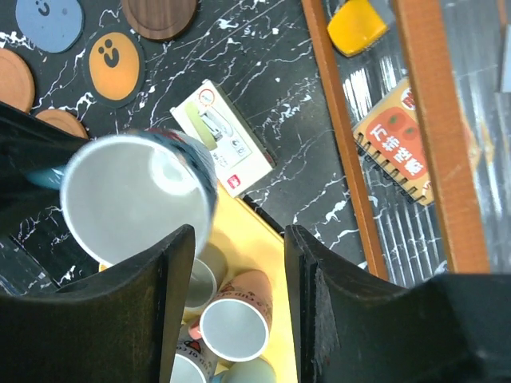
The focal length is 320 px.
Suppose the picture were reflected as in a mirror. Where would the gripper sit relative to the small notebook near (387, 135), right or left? right
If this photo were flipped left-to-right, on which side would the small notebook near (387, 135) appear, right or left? left
